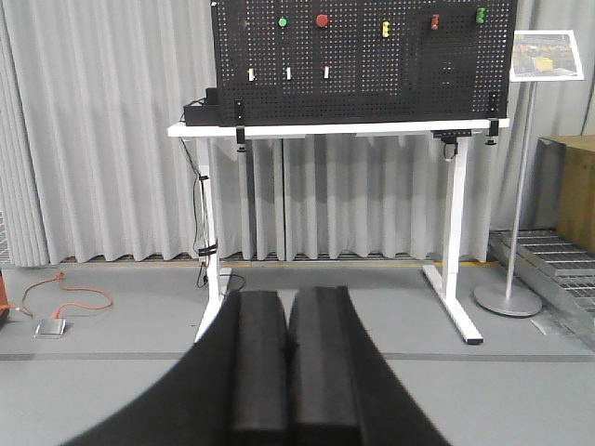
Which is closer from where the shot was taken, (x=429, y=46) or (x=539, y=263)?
(x=429, y=46)

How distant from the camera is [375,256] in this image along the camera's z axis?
2.486m

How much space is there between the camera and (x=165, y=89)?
90.68 inches

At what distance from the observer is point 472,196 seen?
2.375 meters

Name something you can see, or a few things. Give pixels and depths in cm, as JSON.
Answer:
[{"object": "pegboard", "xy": [373, 78], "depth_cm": 154.5}, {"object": "red button", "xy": [323, 20], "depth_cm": 148.2}]

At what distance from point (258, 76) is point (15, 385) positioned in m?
1.334

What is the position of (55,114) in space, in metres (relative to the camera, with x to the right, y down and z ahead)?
(-1.147, -0.436, 2.285)

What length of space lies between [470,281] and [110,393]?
5.460ft

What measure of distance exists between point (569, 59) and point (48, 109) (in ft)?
7.518

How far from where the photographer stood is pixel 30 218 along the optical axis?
2388 mm

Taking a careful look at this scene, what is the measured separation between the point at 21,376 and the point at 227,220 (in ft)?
3.771

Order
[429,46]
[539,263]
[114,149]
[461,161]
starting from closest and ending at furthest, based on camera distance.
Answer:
[429,46] → [461,161] → [539,263] → [114,149]

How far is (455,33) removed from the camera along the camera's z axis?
4.937ft

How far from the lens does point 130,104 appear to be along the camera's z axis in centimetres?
230.2

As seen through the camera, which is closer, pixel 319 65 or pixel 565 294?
pixel 319 65

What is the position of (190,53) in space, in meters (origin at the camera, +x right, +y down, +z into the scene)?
(-0.473, -0.727, 2.240)

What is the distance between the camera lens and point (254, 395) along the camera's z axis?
0.082m

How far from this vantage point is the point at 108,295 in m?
2.163
